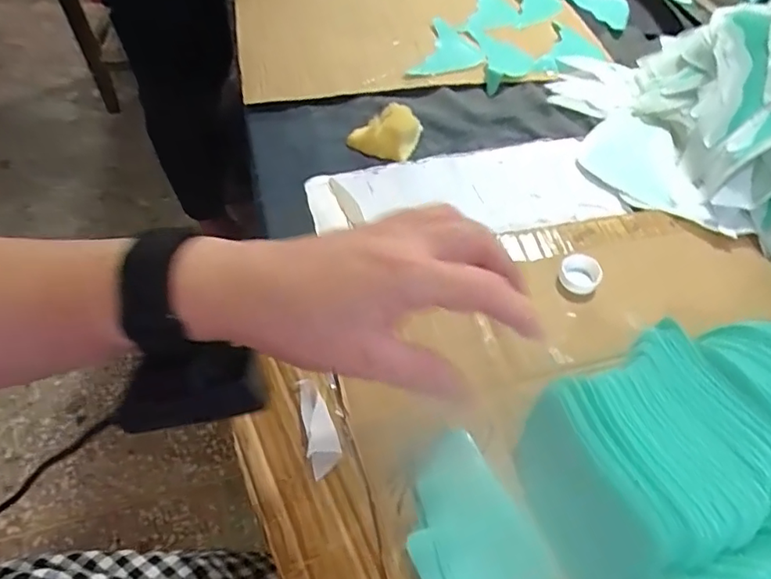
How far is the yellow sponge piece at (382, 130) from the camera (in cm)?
58.3
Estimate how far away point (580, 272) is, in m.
0.455
